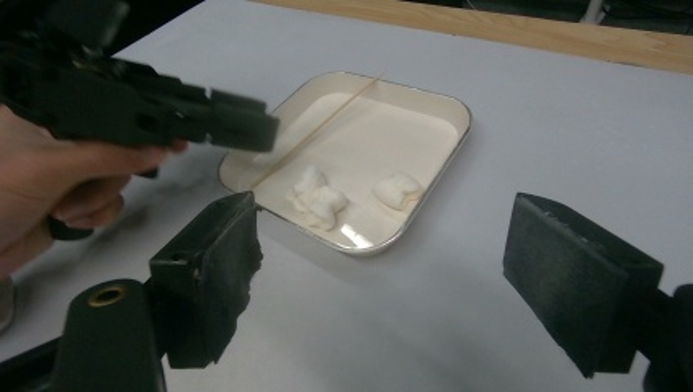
Is the 1 cm finger gap too small to fit the white marshmallow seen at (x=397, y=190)? True or false?
True
In the picture, does the path from the tray seen at (x=397, y=131) to the white marshmallow go down or up?
Down
